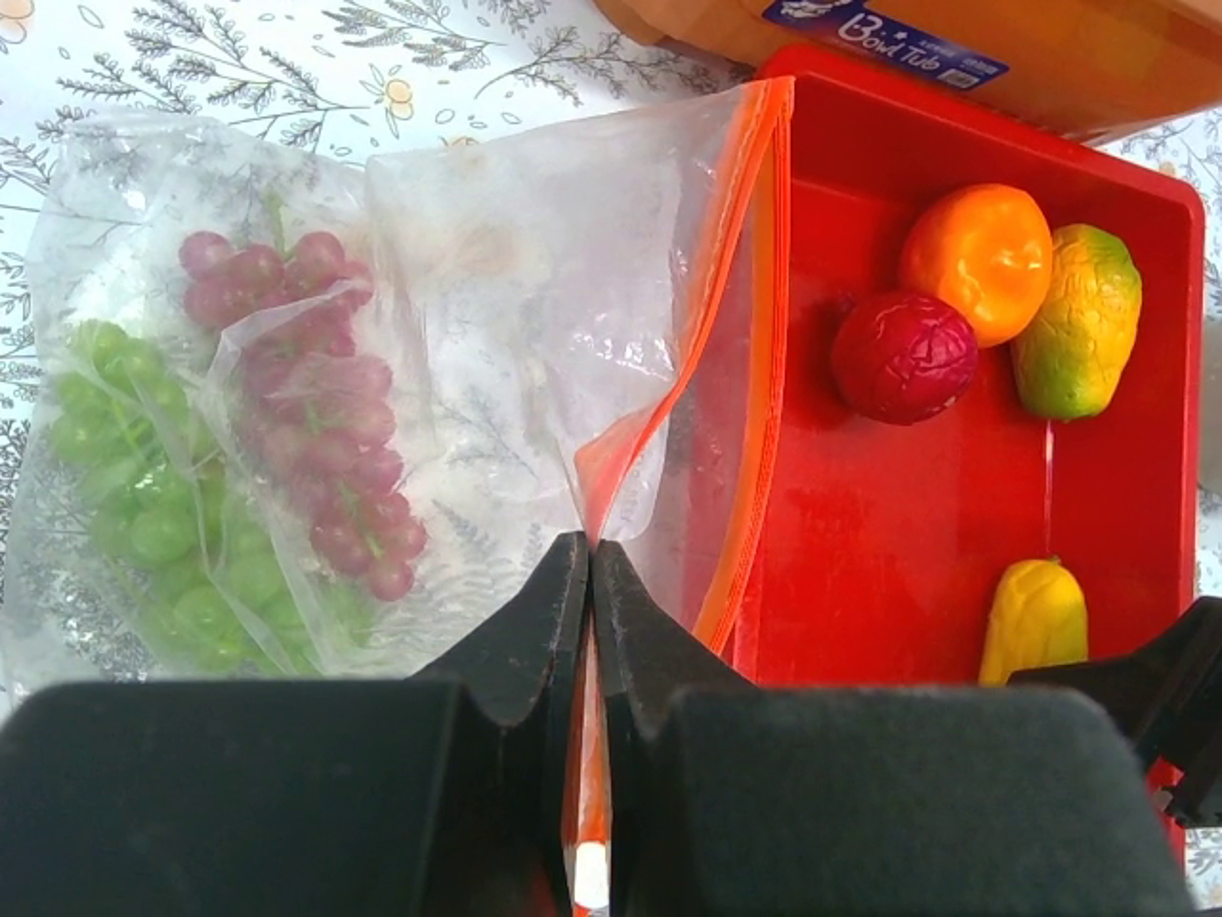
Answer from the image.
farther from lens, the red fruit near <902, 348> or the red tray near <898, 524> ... the red tray
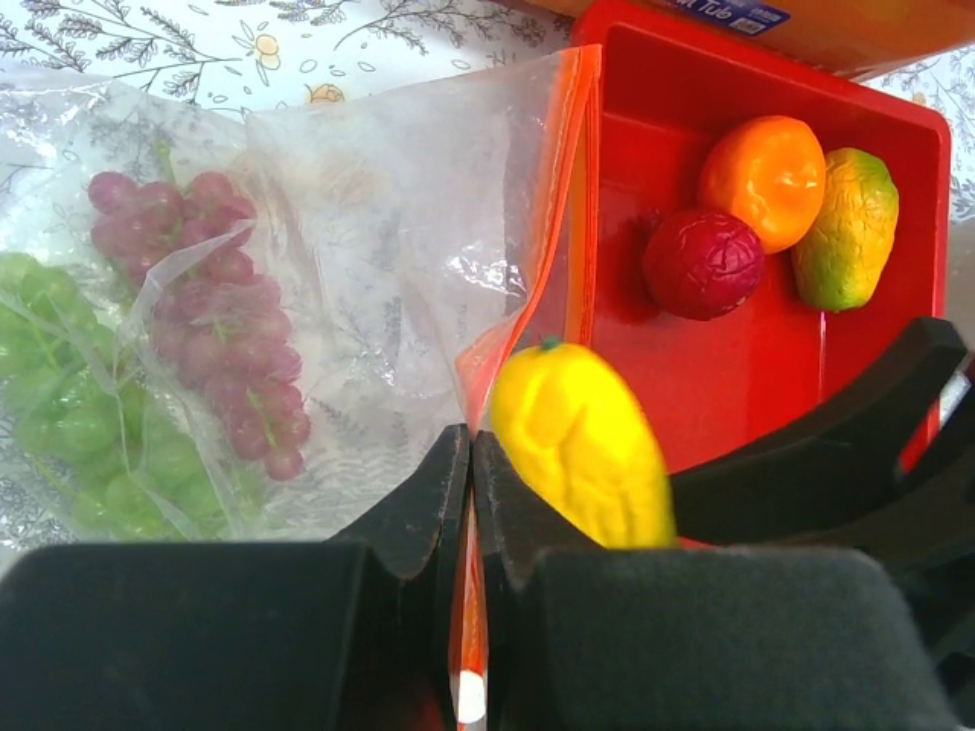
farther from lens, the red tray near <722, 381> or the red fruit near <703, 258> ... the red tray
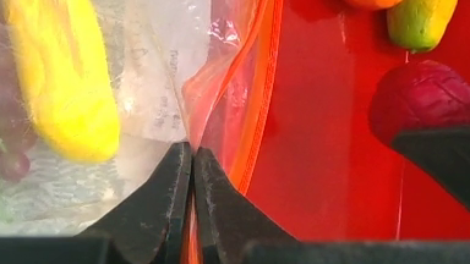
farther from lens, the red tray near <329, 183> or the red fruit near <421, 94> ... the red tray
